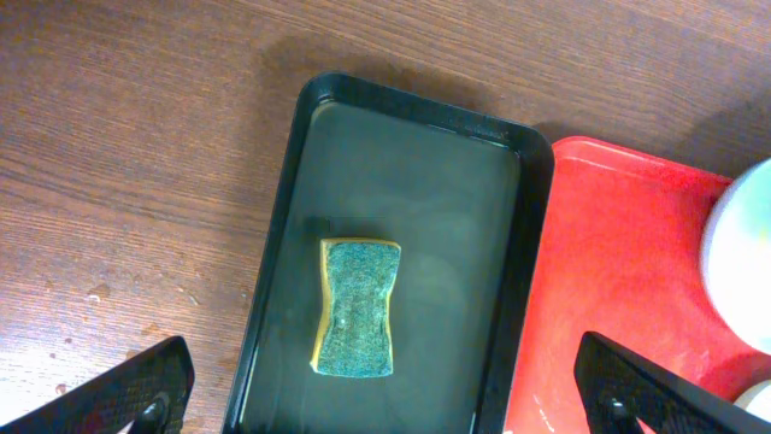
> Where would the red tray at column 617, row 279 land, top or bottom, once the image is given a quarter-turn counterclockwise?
top
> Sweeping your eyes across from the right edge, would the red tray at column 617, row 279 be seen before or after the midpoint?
before
